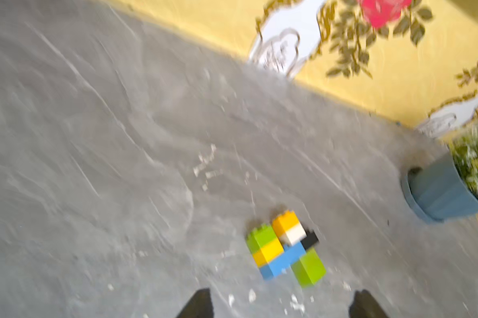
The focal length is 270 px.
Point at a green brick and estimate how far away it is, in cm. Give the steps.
Location: (309, 269)
Endpoints: (295, 276), (321, 262)
Size in the image = √((321 − 295)² + (276 − 262)²) = 30 px
Physical size ≈ 4.4 cm
Distance = focal length × physical size ÷ size in the image = 270 × 4.4 ÷ 30 = 39.6 cm
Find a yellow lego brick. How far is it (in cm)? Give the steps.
Location: (271, 251)
Endpoints: (255, 262), (281, 244)
Size in the image = √((281 − 255)² + (262 − 244)²) = 32 px
Physical size ≈ 4.2 cm
Distance = focal length × physical size ÷ size in the image = 270 × 4.2 ÷ 32 = 35.4 cm
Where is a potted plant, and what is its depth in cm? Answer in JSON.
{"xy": [462, 185], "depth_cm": 52.3}
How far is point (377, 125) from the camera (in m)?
0.722
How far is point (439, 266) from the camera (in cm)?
57.1
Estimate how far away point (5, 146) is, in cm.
30.7
